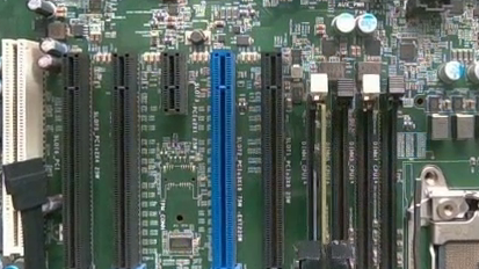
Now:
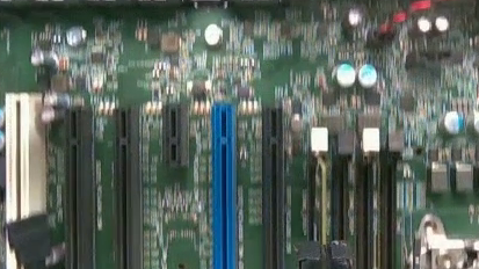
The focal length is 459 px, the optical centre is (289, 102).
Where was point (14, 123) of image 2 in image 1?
[11, 66]
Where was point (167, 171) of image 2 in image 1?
[166, 120]
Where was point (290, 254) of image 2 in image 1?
[290, 204]
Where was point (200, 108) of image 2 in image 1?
[198, 57]
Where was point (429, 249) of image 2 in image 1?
[430, 198]
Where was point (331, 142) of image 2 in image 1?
[330, 90]
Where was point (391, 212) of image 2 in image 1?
[391, 161]
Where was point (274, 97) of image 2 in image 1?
[273, 46]
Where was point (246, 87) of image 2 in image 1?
[245, 36]
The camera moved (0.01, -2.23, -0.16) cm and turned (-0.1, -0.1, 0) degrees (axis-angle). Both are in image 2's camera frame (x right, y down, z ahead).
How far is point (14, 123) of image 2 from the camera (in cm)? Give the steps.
In image 1: (11, 66)
Lens distortion: small
With the camera's turn undone = (11, 66) rotated by (0.1, 0.1, 0) degrees = (12, 65)
Disparity in y = 65 - 123 = -58 px
Pixels from centre = 65 - 102 = -37 px
Depth = (focal length * move down - pixels from centre * move ahead) / disparity = (459 * (-2.23) - (-37) * (-0.16)) / (-58) = (-1023.57 - 5.92) / (-58) = -1029.49 / (-58) = 17.7 cm
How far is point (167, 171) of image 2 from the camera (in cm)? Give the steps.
In image 1: (166, 120)
Lens distortion: small
With the camera's turn undone = (166, 120) rotated by (0.1, 0.1, 0) degrees = (167, 119)
Disparity in y = 119 - 171 = -52 px
Pixels from centre = 119 - 102 = 17 px
Depth = (focal length * move down - pixels from centre * move ahead) / disparity = (459 * (-2.23) - 17 * (-0.16)) / (-52) = (-1023.57 - (-2.72)) / (-52) = -1020.85 / (-52) = 19.6 cm
